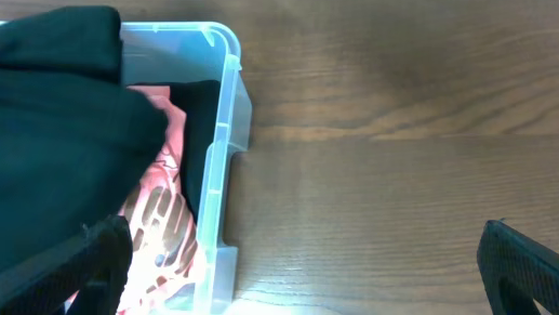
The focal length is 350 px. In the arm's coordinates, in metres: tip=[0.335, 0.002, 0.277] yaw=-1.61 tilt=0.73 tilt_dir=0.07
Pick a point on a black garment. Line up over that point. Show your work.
Black garment: at (37, 110)
Spot straight below the gripper: (332, 231)
Offset right in the picture ≈ -0.233 m
Offset up in the picture ≈ 0.091 m
Picture right, in the arm's axes = (cos(yaw), sin(yaw)) = (cos(-1.61), sin(-1.61)) = (-0.039, -0.999)
Picture up, in the arm's axes = (-sin(yaw), cos(yaw)) = (0.999, -0.039)
Move = offset right × picture right + offset up × picture up = -0.233 × (-0.039, -0.999) + 0.091 × (0.999, -0.039) = (0.100, 0.229) m
New position = tip + move = (0.335, 0.002) + (0.100, 0.229) = (0.435, 0.231) m
Distance to move = √(0.100² + 0.229²) = 0.250 m
Lined up already (within 0.02 m)? 0.250 ≥ 0.02, so no
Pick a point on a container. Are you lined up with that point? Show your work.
Container: at (222, 142)
Spot straight below the gripper: (332, 231)
Offset right in the picture ≈ -0.080 m
Offset up in the picture ≈ 0.065 m
Picture right, in the arm's axes = (cos(yaw), sin(yaw)) = (cos(-1.61), sin(-1.61)) = (-0.039, -0.999)
Picture up, in the arm's axes = (-sin(yaw), cos(yaw)) = (0.999, -0.039)
Move = offset right × picture right + offset up × picture up = -0.080 × (-0.039, -0.999) + 0.065 × (0.999, -0.039) = (0.068, 0.077) m
New position = tip + move = (0.335, 0.002) + (0.068, 0.077) = (0.403, 0.079) m
Distance to move = √(0.068² + 0.077²) = 0.103 m
Lined up (within 0.02 m)? 0.103 ≥ 0.02, so no
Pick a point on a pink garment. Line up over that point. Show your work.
Pink garment: at (162, 218)
Spot straight below the gripper: (332, 231)
Offset right in the picture ≈ -0.146 m
Offset up in the picture ≈ 0.010 m
Picture right, in the arm's axes = (cos(yaw), sin(yaw)) = (cos(-1.61), sin(-1.61)) = (-0.039, -0.999)
Picture up, in the arm's axes = (-sin(yaw), cos(yaw)) = (0.999, -0.039)
Move = offset right × picture right + offset up × picture up = -0.146 × (-0.039, -0.999) + 0.010 × (0.999, -0.039) = (0.016, 0.145) m
New position = tip + move = (0.335, 0.002) + (0.016, 0.145) = (0.351, 0.147) m
Distance to move = √(0.016² + 0.145²) = 0.146 m
Lined up already (within 0.02 m)? 0.146 ≥ 0.02, so no
